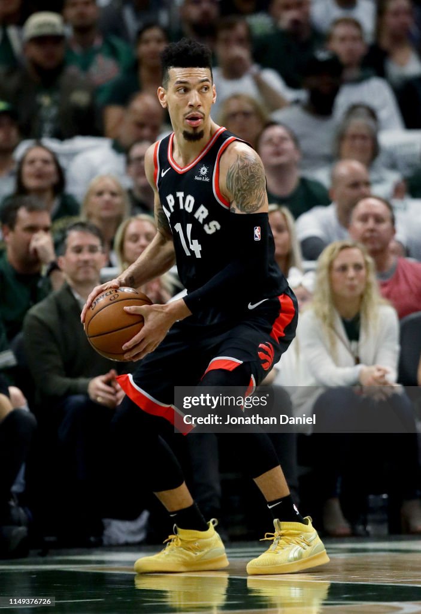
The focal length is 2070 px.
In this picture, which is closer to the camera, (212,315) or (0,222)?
(212,315)

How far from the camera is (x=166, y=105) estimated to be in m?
9.69

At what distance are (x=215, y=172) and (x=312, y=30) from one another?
15.7m

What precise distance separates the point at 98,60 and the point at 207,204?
45.5 ft

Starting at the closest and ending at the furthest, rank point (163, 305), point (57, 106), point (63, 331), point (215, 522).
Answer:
point (163, 305) < point (215, 522) < point (63, 331) < point (57, 106)

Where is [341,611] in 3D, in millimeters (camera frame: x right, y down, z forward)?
(399, 927, 6285)

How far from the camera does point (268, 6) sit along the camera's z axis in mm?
25344

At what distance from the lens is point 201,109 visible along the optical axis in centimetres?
934

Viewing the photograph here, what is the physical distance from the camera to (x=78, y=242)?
46.2ft

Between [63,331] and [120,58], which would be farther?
[120,58]

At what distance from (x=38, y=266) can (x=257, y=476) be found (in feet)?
21.3

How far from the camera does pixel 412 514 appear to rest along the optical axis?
1383 centimetres

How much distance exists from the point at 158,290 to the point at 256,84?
887cm

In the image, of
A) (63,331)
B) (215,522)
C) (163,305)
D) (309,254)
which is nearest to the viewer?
(163,305)

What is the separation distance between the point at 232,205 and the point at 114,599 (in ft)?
7.57

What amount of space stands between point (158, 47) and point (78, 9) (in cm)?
134

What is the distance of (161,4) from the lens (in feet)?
81.4

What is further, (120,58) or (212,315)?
(120,58)

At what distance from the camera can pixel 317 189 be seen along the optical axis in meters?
19.1

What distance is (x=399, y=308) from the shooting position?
15492 millimetres

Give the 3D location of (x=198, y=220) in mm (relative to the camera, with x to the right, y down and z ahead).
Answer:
(-54, -388, 9328)

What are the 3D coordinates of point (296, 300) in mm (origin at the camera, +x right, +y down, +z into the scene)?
(406, -30, 9789)

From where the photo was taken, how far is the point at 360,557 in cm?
1067
